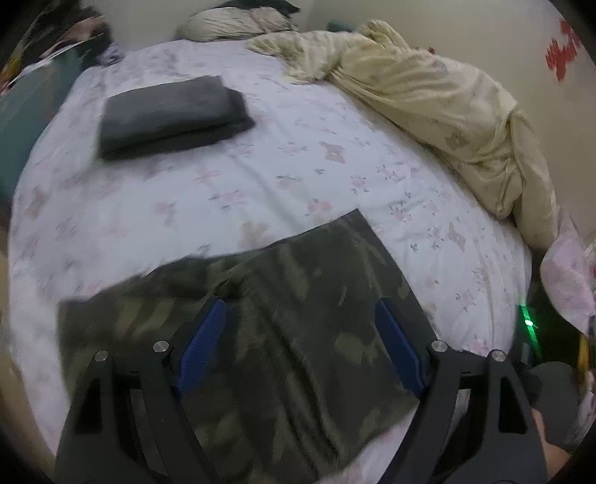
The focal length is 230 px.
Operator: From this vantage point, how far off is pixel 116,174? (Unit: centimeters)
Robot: The camera is 28.9 centimeters from pixel 116,174.
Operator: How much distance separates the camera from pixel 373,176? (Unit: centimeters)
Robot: I'd say 42.6 centimeters.
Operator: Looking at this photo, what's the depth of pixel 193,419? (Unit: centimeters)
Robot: Depth: 13.4 centimeters.
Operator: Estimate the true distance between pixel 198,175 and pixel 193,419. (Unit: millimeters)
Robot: Looks like 334 millimeters.
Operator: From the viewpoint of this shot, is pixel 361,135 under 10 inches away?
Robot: Nope
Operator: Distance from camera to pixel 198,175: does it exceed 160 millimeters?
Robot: Yep
